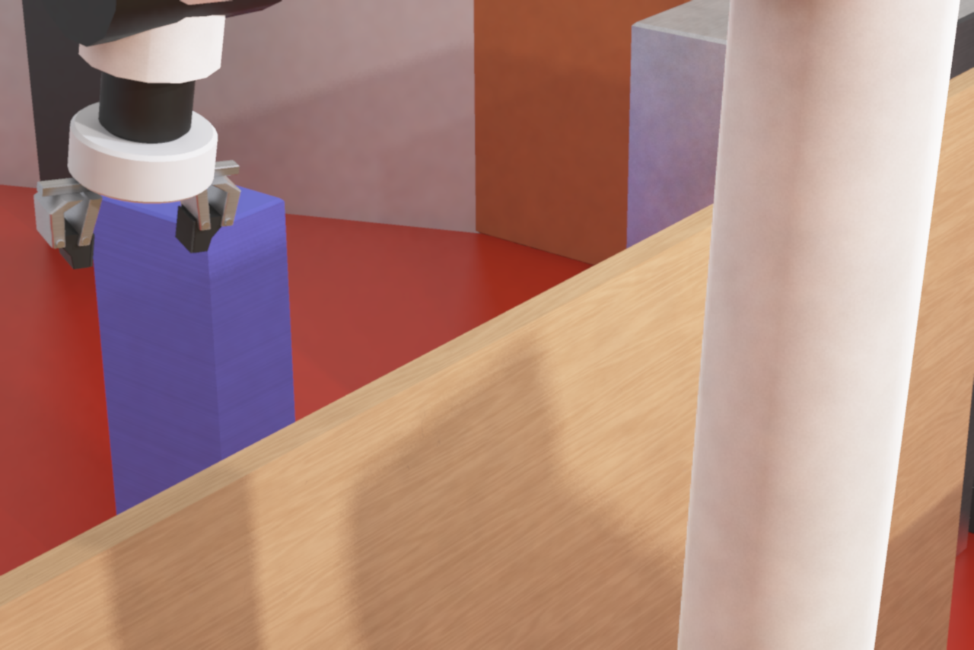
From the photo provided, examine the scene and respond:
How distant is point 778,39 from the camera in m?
0.700

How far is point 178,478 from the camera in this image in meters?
2.551

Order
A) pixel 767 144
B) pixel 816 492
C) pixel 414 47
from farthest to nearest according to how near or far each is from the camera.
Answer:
pixel 414 47 > pixel 816 492 > pixel 767 144

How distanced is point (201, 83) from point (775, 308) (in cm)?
336.5

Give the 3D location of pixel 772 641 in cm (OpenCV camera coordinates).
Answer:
(11.0, 12.2, 79.9)

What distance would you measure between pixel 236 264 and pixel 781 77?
5.771 ft

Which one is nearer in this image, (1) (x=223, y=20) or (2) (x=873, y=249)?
(2) (x=873, y=249)

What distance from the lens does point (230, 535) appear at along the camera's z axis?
1.005 meters

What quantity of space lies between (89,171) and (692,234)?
376 mm

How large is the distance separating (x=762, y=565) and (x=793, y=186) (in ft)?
0.509

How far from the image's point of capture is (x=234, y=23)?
154.95 inches

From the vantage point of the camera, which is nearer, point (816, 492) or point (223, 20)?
point (816, 492)

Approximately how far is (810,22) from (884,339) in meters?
0.126

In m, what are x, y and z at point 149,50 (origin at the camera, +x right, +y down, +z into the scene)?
(-0.180, -0.146, 1.104)

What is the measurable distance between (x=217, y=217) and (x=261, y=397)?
1.318 metres

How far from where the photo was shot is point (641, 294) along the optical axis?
125.4cm

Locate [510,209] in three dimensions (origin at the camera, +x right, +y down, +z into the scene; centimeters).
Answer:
(4.4, -21.6, 389.3)

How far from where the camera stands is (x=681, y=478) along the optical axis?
1.352 metres

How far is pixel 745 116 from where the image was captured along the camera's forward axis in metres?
0.722

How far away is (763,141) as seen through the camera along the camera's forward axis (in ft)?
2.356

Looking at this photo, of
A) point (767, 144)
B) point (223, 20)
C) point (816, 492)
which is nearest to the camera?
point (767, 144)

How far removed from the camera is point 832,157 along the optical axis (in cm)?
70.9
